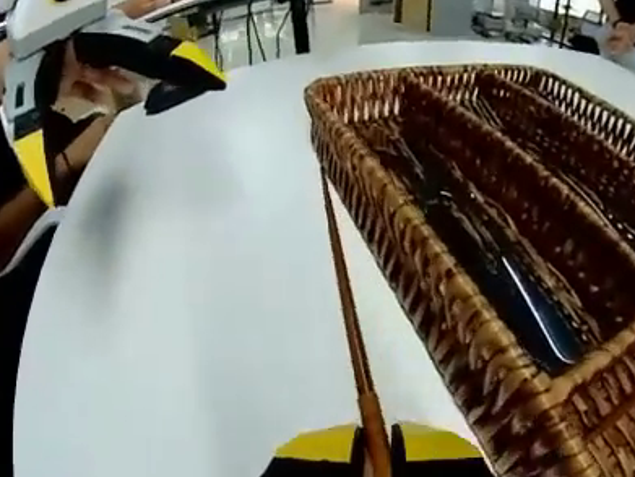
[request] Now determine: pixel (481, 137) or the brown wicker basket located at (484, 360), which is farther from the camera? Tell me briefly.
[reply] Pixel (481, 137) sits farther back.
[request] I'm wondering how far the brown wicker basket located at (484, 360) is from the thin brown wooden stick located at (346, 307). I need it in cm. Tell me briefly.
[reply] approx 7.7 centimeters
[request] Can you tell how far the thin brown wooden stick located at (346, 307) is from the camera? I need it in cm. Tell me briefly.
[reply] Estimated at 15.7 centimeters.
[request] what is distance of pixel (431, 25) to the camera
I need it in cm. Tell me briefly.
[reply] That's 389.2 centimeters.
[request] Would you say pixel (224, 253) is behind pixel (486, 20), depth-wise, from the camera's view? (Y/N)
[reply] N
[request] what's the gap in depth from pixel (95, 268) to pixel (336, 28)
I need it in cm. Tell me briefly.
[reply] By about 381.5 centimeters.
